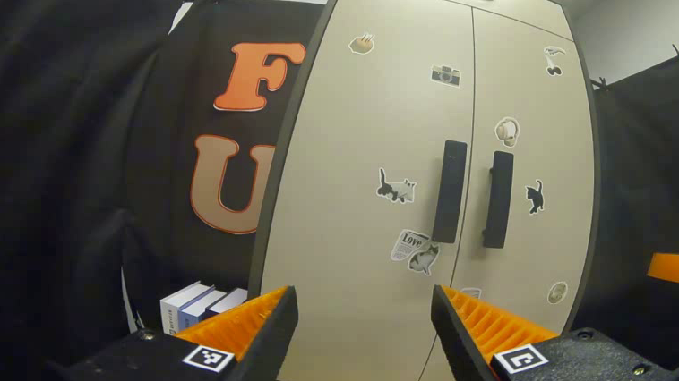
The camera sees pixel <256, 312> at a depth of 0.124 m.
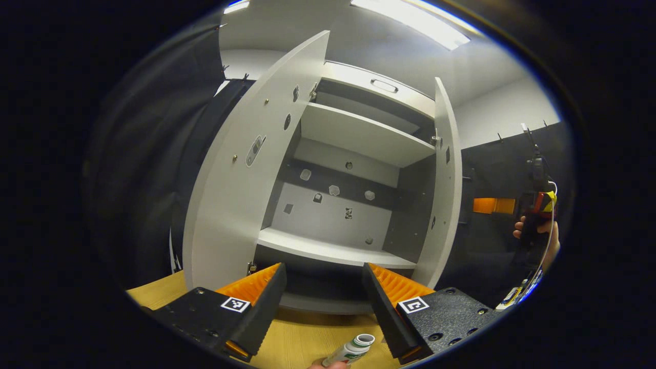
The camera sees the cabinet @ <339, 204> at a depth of 0.653 m.
